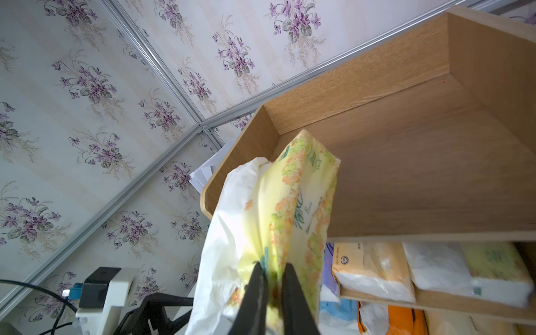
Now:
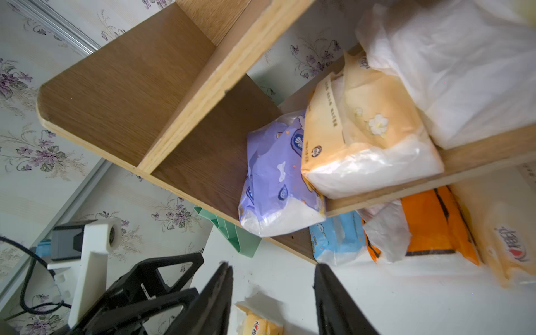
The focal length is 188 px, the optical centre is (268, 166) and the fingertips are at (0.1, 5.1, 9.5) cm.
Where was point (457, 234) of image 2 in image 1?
[417, 333]
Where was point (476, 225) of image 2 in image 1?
[432, 330]
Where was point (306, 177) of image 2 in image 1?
[334, 273]
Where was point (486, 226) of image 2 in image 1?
[438, 332]
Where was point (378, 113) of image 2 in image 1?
[386, 257]
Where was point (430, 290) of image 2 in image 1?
out of view
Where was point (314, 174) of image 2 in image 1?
[340, 274]
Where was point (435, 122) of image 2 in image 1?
[415, 278]
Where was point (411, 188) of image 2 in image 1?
[395, 302]
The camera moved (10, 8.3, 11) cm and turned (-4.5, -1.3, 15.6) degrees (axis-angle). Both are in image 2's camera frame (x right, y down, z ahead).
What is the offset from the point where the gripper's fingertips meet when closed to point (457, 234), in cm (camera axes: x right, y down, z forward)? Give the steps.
Same point in image 1: (417, 333)
Lens distortion: small, but non-square pixels can throw off triangulation
Depth by eye ≈ 18.0 cm
Right of the camera ≈ 18.1 cm
Down from the camera ≈ 6.1 cm
From the fingertips = (right, down, depth) − fingertips = (18.1, 6.1, 18.0) − (0.1, 5.1, 9.5) = (18.0, 1.0, 8.5) cm
Between the fingers? no
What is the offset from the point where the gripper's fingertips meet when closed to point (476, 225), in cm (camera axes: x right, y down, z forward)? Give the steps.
Same point in image 1: (432, 330)
Lens distortion: small, but non-square pixels can throw off triangulation
Depth by eye ≈ 18.8 cm
Right of the camera ≈ 20.8 cm
Down from the camera ≈ 5.5 cm
From the fingertips = (right, down, depth) − fingertips = (20.8, 5.5, 18.8) − (0.1, 5.1, 9.5) = (20.7, 0.4, 9.3) cm
Between the fingers? no
